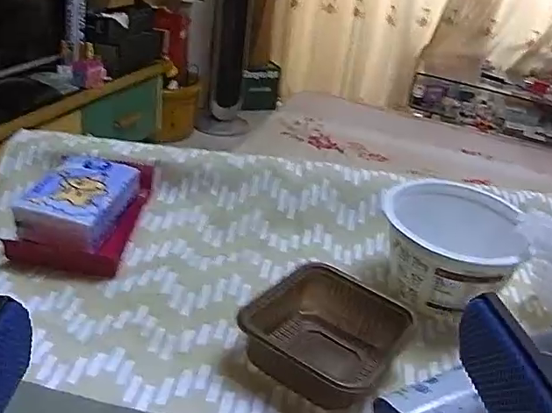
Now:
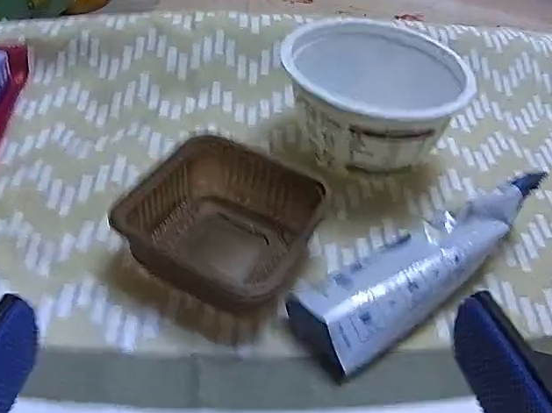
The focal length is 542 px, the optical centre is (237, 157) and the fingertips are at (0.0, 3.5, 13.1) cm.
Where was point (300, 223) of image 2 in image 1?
[386, 344]
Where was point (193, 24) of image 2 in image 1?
[303, 172]
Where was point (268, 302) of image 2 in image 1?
[358, 400]
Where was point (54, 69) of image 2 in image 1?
[177, 192]
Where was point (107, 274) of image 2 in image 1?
[221, 366]
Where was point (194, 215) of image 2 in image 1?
[298, 329]
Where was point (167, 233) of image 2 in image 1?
[278, 338]
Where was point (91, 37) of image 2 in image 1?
[213, 170]
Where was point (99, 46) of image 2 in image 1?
[220, 179]
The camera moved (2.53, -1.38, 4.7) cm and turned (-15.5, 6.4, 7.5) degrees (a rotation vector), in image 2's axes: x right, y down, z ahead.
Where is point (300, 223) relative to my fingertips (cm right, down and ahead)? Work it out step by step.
In image 1: (386, 344)
Lens distortion: too large to triangulate
Estimated depth ~ 21.2 cm
Right of the camera = (x - centre x) * depth / focal length = (300 - 237) * 21.2 / 542 = 2.5 cm
Down from the camera = (y - centre y) * depth / focal length = (223 - 157) * 21.2 / 542 = 2.6 cm
From the fingertips = (right, down, depth) - fingertips = (2.5, 2.6, 21.2) - (0.0, 3.5, 13.1) = (2.5, -0.9, 8.1) cm
Between the fingers? no
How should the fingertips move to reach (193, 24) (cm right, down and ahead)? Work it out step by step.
In image 1: (303, 172)
Lens distortion: small
Corrected for the turn = (303, 172) rotated by (15.5, -6.4, -7.5) degrees = (235, 18)
Shift in x = 235 - 193 = 42 px
Pixels from centre = 235 - 237 = -2 px
Depth = (focal length * move right - pixels from centre * move ahead) / shift = (542 * 2.53 - (-2) * 4.7) / 42 = (1371.26 - (-9.4)) / 42 = 1380.66 / 42 = 32.9 cm
Right of the camera ~ -2.7 cm
Down from the camera ~ -8.3 cm
From the fingertips = (right, down, depth) - fingertips = (-2.7, -8.3, 32.9) - (0.0, 3.5, 13.1) = (-2.7, -11.8, 19.8) cm
Between the fingers? no
